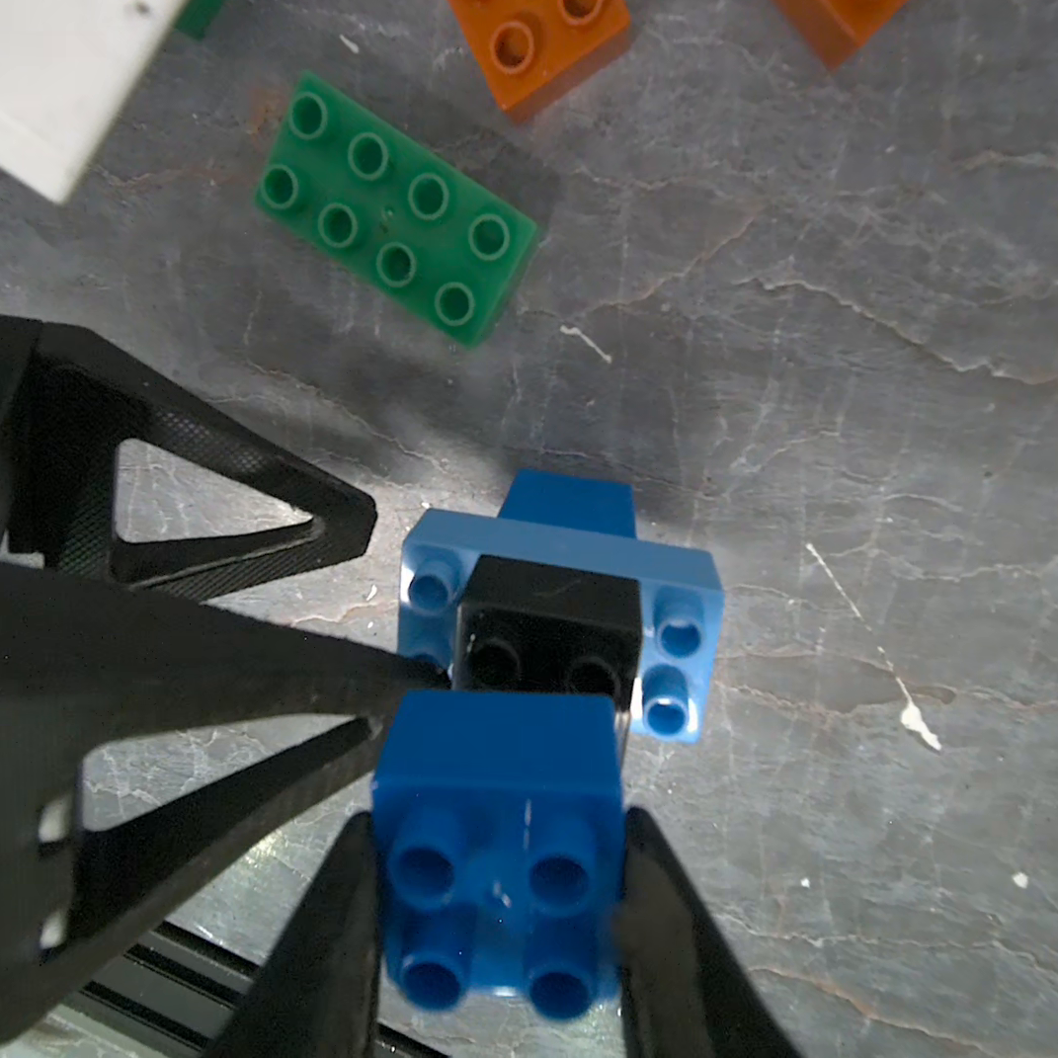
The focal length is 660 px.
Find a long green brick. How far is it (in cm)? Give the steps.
Location: (395, 220)
Opposite edges: (277, 136), (511, 292)
Apparent span = sqrt((511 - 277)^2 + (292 - 136)^2) = 281 px
Physical span: about 6.5 cm
Depth = focal length * physical span / apparent span = 660 * 6.5 / 281 = 15.3 cm
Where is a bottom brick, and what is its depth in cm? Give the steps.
Location: (572, 499)
Opposite edges: (509, 492), (634, 512)
Apparent span = sqrt((634 - 509)^2 + (512 - 492)^2) = 127 px
Physical span: about 3.1 cm
Depth = focal length * physical span / apparent span = 660 * 3.1 / 127 = 16.1 cm
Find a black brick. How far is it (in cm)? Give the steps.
Location: (549, 622)
Opposite edges: (458, 620), (639, 645)
Apparent span = sqrt((639 - 458)^2 + (645 - 620)^2) = 183 px
Physical span: about 3.1 cm
Depth = focal length * physical span / apparent span = 660 * 3.1 / 183 = 11.2 cm
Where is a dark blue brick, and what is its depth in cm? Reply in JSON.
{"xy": [493, 766], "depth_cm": 8.5}
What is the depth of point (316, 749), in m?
0.120
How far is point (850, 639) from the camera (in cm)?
18.2
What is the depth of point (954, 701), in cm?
18.1
